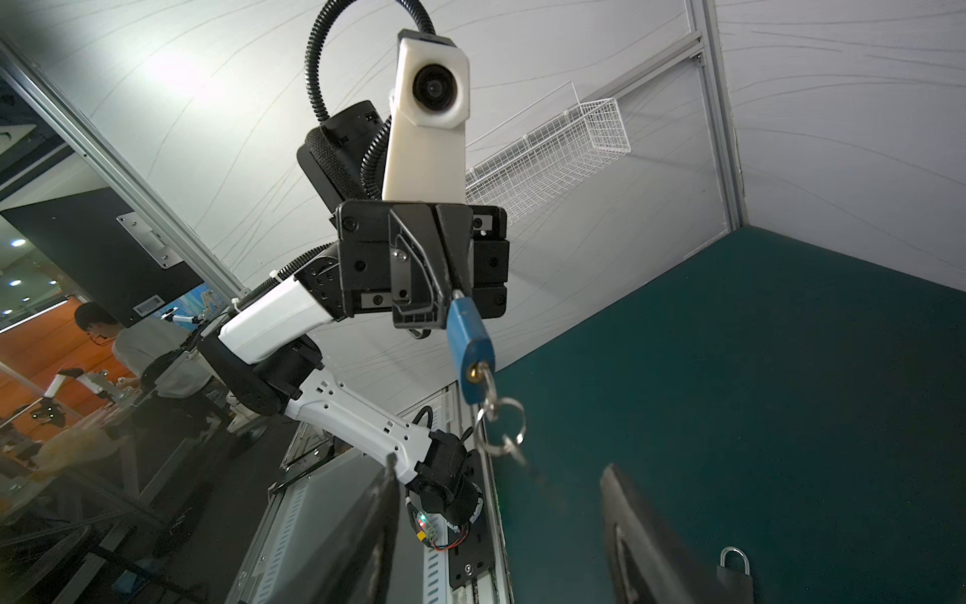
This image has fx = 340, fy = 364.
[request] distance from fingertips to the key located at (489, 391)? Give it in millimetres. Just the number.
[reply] 26
